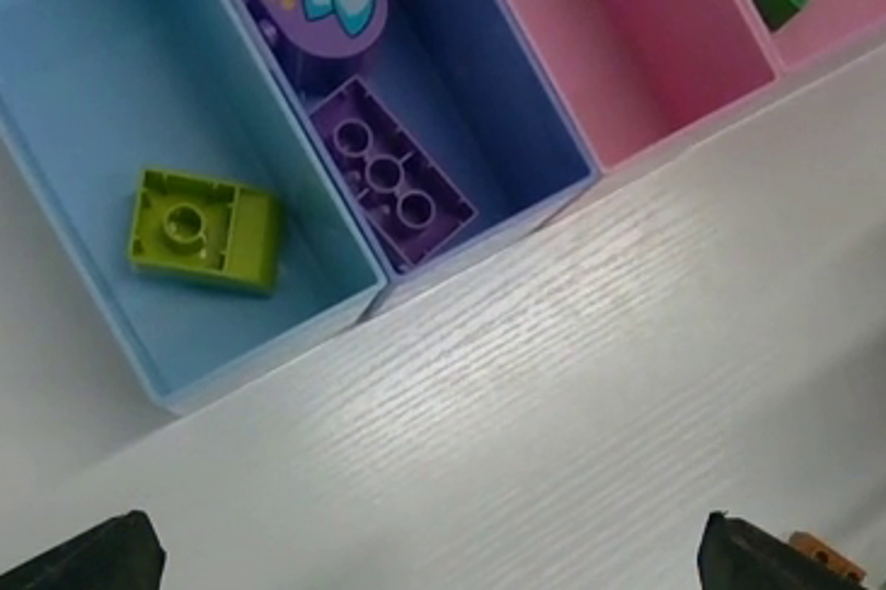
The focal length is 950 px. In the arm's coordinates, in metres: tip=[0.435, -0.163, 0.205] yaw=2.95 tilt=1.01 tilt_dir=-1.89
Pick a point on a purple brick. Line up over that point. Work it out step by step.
Purple brick: pixel (415, 209)
Going straight down, the gripper lands at: (341, 540)
Offset right in the image ≈ 0.023 m
Offset up in the image ≈ 0.117 m
Image right, in the arm's axes = (cos(yaw), sin(yaw)) = (cos(2.95), sin(2.95)) = (-0.982, 0.190)
Image up, in the arm's axes = (-sin(yaw), cos(yaw)) = (-0.190, -0.982)
Move = offset right × image right + offset up × image up = 0.023 × (-0.982, 0.190) + 0.117 × (-0.190, -0.982) = (-0.045, -0.111) m
Target = tip + move = (0.435, -0.163) + (-0.045, -0.111) = (0.390, -0.274) m
Distance to move = √((-0.045)² + (-0.111)²) = 0.120 m
Lined up before the move (within 0.02 m)? 0.120 ≥ 0.02, so no
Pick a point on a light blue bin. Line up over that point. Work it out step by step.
Light blue bin: pixel (112, 64)
Going straight down, the gripper lands at: (341, 540)
Offset right in the image ≈ -0.082 m
Offset up in the image ≈ 0.164 m
Image right, in the arm's axes = (cos(yaw), sin(yaw)) = (cos(2.95), sin(2.95)) = (-0.982, 0.190)
Image up, in the arm's axes = (-sin(yaw), cos(yaw)) = (-0.190, -0.982)
Move = offset right × image right + offset up × image up = -0.082 × (-0.982, 0.190) + 0.164 × (-0.190, -0.982) = (0.049, -0.177) m
Target = tip + move = (0.435, -0.163) + (0.049, -0.177) = (0.484, -0.340) m
Distance to move = √(0.049² + (-0.177)²) = 0.184 m
Lined up before the move (within 0.02 m)? 0.184 ≥ 0.02, so no
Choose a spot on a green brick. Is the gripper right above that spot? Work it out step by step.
Green brick: pixel (199, 228)
Going straight down, the gripper lands at: (341, 540)
Offset right in the image ≈ -0.050 m
Offset up in the image ≈ 0.104 m
Image right, in the arm's axes = (cos(yaw), sin(yaw)) = (cos(2.95), sin(2.95)) = (-0.982, 0.190)
Image up, in the arm's axes = (-sin(yaw), cos(yaw)) = (-0.190, -0.982)
Move = offset right × image right + offset up × image up = -0.050 × (-0.982, 0.190) + 0.104 × (-0.190, -0.982) = (0.029, -0.112) m
Target = tip + move = (0.435, -0.163) + (0.029, -0.112) = (0.464, -0.275) m
Distance to move = √(0.029² + (-0.112)²) = 0.116 m
Lined up (within 0.02 m)? 0.116 ≥ 0.02, so no
